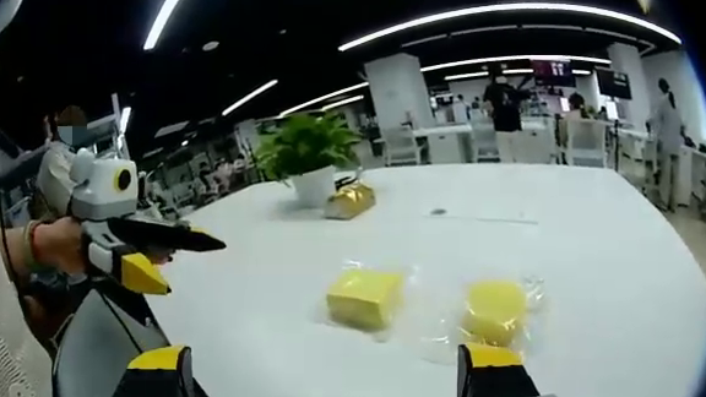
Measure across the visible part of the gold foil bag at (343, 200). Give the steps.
True size ≈ 14.1 cm
Endpoints: (327, 200), (374, 200)
Apparent size = 374 − 327 = 47 px
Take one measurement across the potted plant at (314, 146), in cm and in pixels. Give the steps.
True size ≈ 29.6 cm
Endpoints: (285, 181), (339, 117)
Apparent size = √((339 − 285)² + (181 − 117)²) = 84 px
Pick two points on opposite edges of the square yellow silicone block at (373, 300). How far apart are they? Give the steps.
True size ≈ 10.0 cm
Endpoints: (326, 295), (399, 303)
Apparent size = √((399 − 326)² + (303 − 295)²) = 73 px
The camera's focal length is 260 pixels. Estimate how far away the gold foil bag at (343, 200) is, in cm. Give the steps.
Distance from the camera = focal length × true size ÷ apparent size = 260 × 14.1 ÷ 47 = 78.0 cm
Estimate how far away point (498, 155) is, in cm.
238.7
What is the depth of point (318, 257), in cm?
55.2
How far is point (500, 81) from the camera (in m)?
1.92
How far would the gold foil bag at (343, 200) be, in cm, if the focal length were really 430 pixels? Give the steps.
Distance from the camera = focal length × true size ÷ apparent size = 430 × 14.1 ÷ 47 = 129.0 cm
